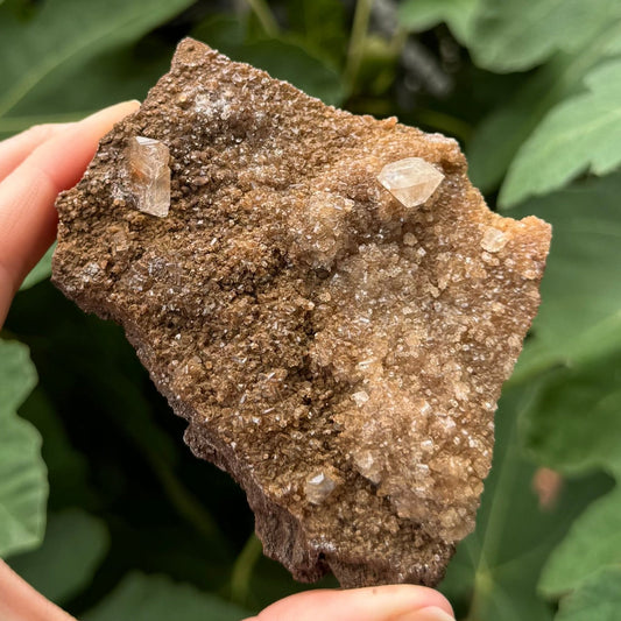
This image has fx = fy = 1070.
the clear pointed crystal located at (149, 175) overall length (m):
0.012
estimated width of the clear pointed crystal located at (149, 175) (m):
0.006
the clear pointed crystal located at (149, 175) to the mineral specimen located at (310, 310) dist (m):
0.031
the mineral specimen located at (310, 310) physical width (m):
0.061
